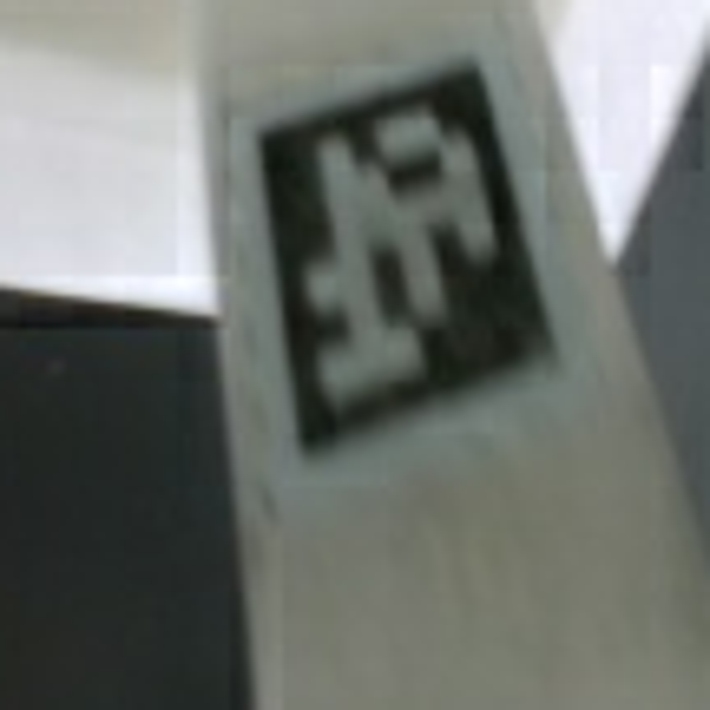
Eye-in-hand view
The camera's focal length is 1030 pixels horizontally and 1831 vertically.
<question>Which is further off, point (134, 522) or point (187, 88)?
A: point (134, 522) B: point (187, 88)</question>
<answer>A</answer>
<question>Which is further off, point (410, 253) or point (29, 562)?
A: point (410, 253) B: point (29, 562)</question>
<answer>B</answer>
<question>Which is further off, point (147, 706) or point (384, 134)?
A: point (384, 134) B: point (147, 706)</question>
<answer>B</answer>
